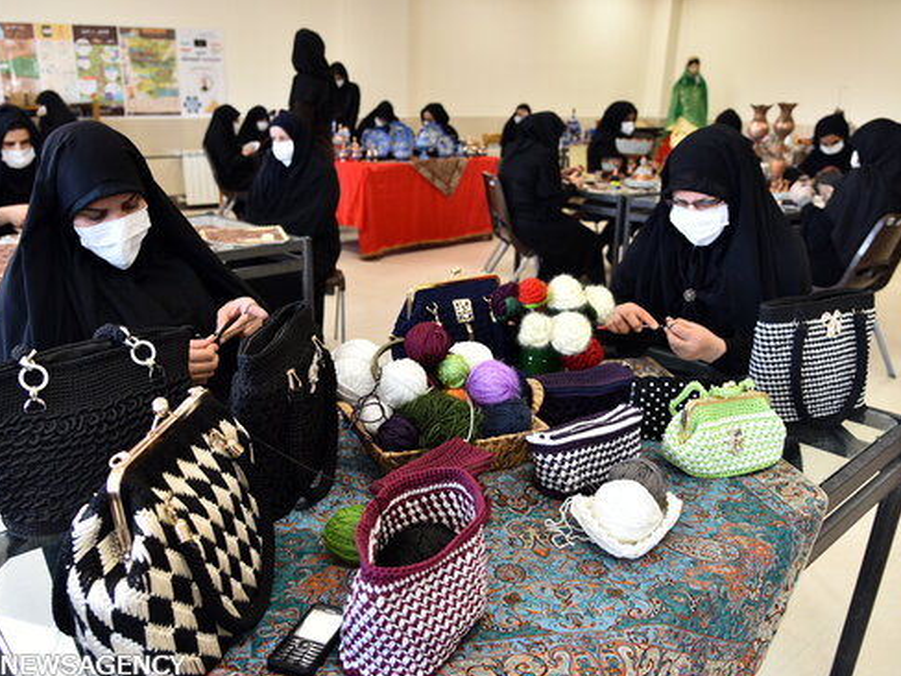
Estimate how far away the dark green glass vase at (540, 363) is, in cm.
145.6
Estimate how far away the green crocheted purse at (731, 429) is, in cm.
116.1
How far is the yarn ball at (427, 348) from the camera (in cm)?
125.6
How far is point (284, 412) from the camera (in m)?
1.031
